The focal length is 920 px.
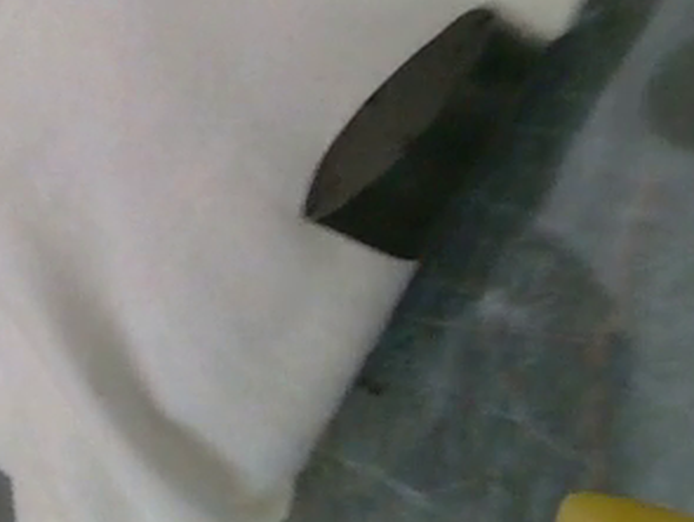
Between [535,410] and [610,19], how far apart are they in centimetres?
6.4

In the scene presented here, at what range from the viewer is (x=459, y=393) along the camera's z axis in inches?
6.53

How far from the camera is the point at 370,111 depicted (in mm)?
120

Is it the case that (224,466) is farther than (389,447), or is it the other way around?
(389,447)

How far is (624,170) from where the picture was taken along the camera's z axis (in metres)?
0.133

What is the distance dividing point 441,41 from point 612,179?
36 millimetres

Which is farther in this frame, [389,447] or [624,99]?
[389,447]

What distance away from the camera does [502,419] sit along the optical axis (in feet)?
0.530

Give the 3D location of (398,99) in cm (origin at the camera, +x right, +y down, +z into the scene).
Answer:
(0.6, -2.0, 11.7)

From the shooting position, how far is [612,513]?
0.297 ft

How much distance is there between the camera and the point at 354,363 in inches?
5.78

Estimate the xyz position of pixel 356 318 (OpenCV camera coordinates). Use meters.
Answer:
(0.001, 0.008, 0.140)

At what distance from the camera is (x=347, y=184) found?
0.121 meters

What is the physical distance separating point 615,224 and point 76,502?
4.13 inches

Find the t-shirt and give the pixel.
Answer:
(123, 34)

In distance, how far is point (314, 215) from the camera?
12.3 centimetres

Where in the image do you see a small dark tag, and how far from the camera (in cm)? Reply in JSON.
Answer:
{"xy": [405, 139], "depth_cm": 11.6}

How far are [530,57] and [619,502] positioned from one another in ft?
0.171

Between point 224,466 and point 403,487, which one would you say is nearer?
point 224,466
